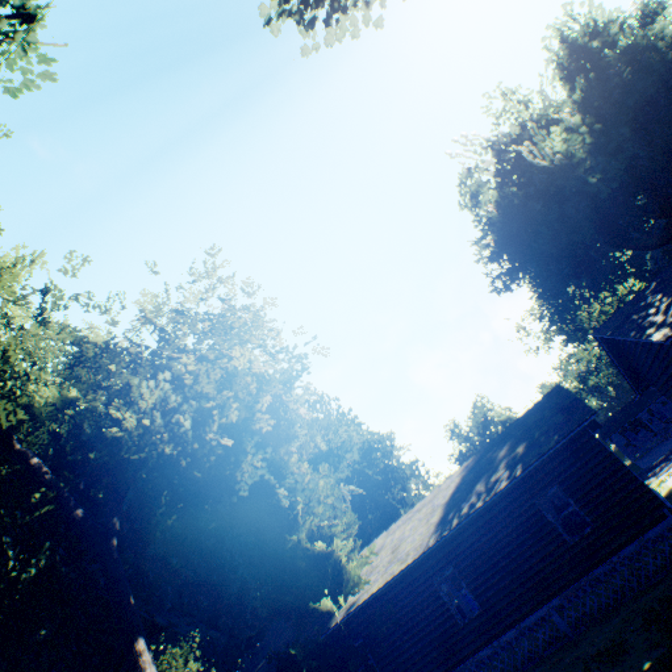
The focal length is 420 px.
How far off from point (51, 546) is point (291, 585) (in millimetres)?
10106

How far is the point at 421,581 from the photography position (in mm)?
16868

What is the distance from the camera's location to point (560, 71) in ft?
110

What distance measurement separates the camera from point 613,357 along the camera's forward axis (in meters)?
17.6

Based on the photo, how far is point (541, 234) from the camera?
29803 millimetres

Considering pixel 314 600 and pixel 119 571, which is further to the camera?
pixel 314 600

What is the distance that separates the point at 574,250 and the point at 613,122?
308 inches

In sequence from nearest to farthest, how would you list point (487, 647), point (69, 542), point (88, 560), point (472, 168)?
point (487, 647) → point (69, 542) → point (88, 560) → point (472, 168)

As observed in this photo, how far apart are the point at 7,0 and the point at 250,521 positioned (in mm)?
19953

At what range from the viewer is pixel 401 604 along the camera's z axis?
673 inches

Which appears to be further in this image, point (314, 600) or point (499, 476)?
point (314, 600)

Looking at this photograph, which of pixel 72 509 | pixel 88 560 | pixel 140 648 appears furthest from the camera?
pixel 88 560

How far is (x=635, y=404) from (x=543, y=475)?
63.4 metres

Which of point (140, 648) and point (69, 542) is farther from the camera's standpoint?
point (69, 542)

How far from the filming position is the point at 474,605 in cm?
2165

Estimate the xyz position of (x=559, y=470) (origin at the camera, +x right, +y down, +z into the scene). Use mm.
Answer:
(7899, 4696, 15184)

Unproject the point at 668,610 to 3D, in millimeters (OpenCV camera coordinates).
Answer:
(8283, 6809, 10889)

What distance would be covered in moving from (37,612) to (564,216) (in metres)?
34.8

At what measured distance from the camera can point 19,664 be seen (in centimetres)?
1443

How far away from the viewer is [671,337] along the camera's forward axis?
10.0 m

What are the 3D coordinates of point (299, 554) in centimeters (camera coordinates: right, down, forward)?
(-162, 950, 1894)

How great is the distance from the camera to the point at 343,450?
33818 millimetres

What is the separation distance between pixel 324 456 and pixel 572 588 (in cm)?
1976
